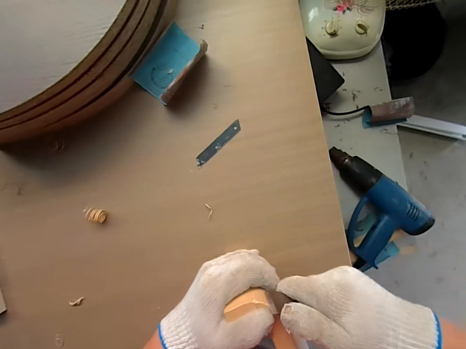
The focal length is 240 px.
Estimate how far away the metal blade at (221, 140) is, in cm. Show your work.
Edge pixels: (197, 163), (239, 123)
Real size ≈ 9.9 cm
Apparent size = √((239 - 197)² + (163 - 123)²) = 58 px
Distance = focal length × real size / apparent size = 240 × 9.9 / 58 = 41.0 cm
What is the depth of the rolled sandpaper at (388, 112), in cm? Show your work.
Edge pixels: (362, 119), (414, 106)
Real size ≈ 13.5 cm
Apparent size = √((414 - 362)² + (119 - 106)²) = 54 px
Distance = focal length × real size / apparent size = 240 × 13.5 / 54 = 60.0 cm
